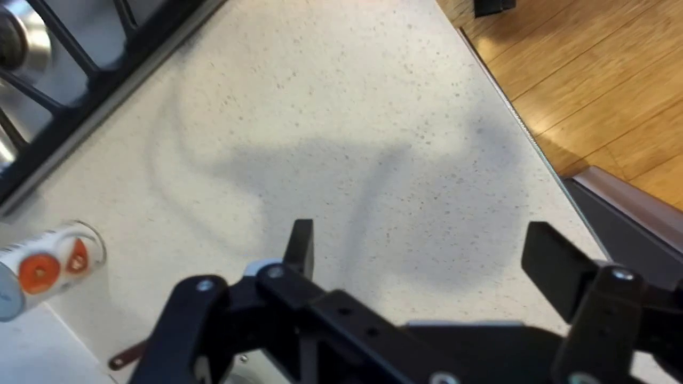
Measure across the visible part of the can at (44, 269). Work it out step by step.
True size ≈ 6.7 cm
Endpoints: (28, 238), (57, 293)
Apparent size = √((57 − 28)² + (293 − 238)²) = 62 px
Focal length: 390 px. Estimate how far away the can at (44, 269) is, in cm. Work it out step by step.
Depth = focal length × true size / apparent size = 390 × 6.7 / 62 = 42.1 cm
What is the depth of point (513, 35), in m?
1.220
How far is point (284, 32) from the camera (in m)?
0.391
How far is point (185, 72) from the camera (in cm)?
41.8
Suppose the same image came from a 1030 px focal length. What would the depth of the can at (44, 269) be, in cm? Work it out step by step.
Depth = focal length × true size / apparent size = 1030 × 6.7 / 62 = 111.3 cm
